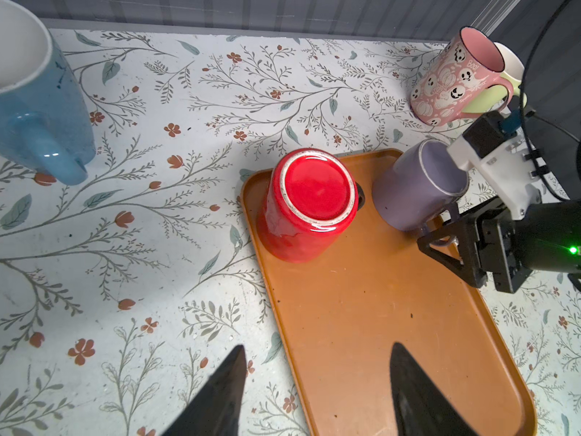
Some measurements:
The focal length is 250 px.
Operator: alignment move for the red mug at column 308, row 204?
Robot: 0.5 centimeters to the left; 0.5 centimeters up.
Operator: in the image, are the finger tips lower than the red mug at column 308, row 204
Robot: Yes.
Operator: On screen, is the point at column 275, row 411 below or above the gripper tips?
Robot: Below.
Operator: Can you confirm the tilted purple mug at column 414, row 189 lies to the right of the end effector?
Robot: Yes.
